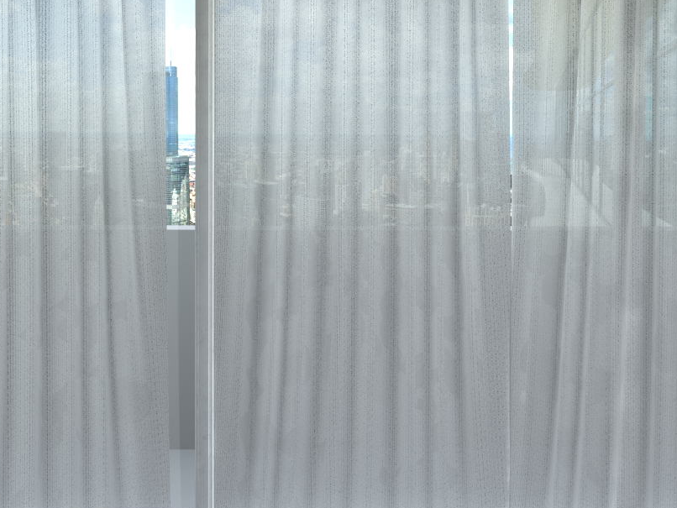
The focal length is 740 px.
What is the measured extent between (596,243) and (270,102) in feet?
4.43

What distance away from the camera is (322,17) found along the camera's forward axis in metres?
2.66

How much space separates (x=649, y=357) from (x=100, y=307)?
6.87 ft

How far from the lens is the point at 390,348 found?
279 centimetres

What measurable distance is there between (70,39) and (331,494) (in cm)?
199

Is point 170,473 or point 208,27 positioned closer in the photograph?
point 208,27

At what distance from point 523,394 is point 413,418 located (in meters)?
0.43

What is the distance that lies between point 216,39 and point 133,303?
105cm

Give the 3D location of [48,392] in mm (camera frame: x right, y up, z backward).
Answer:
(-1083, -513, -2824)

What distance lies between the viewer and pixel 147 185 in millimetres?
2800

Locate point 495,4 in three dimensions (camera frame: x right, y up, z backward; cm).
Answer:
(59, 93, -269)

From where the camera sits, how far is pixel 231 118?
8.88 ft

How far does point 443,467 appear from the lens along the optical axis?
9.58 feet

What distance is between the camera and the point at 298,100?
107 inches

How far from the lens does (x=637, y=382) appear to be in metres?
2.88

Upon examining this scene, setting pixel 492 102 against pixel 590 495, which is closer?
pixel 492 102

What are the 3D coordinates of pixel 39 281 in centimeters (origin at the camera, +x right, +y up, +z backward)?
(-112, -10, -279)

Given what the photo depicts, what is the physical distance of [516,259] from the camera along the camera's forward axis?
2802 mm

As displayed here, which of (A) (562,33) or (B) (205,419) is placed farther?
(B) (205,419)

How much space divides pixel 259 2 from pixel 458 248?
1180 millimetres

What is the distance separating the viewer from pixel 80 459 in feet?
9.51
